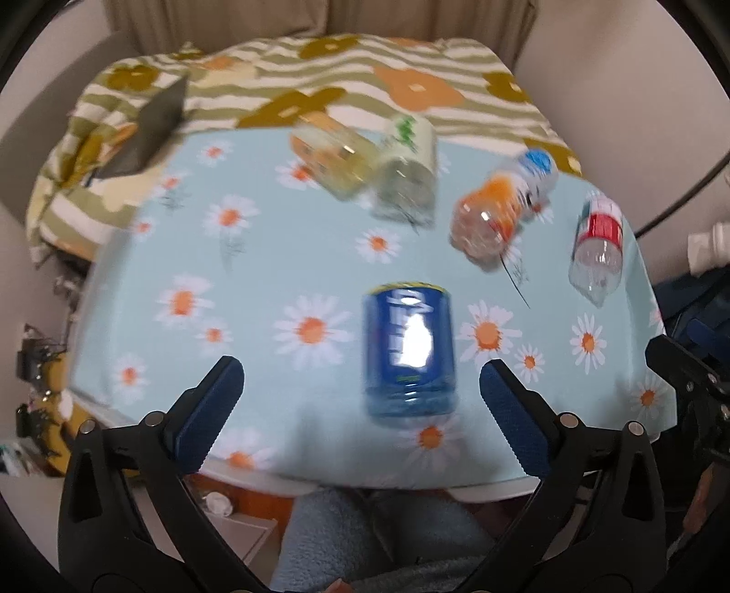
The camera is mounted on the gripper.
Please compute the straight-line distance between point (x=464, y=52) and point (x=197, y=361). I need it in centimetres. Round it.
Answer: approximately 139 centimetres
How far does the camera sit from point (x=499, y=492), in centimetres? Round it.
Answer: approximately 16 centimetres
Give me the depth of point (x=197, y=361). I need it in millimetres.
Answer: approximately 210 millimetres
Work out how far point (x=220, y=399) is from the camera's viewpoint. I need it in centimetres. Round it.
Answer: approximately 9 centimetres
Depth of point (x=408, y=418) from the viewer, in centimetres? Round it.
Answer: approximately 20 centimetres
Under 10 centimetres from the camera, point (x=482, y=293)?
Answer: no
